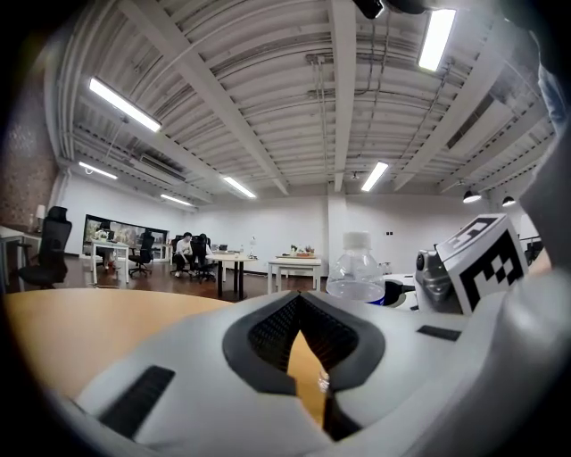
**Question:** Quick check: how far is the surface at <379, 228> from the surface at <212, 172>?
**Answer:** about 4.64 m

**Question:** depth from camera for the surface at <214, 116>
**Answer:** about 1.51 m

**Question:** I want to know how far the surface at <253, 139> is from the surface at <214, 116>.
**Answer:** about 0.72 m

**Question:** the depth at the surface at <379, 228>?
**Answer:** about 3.42 m

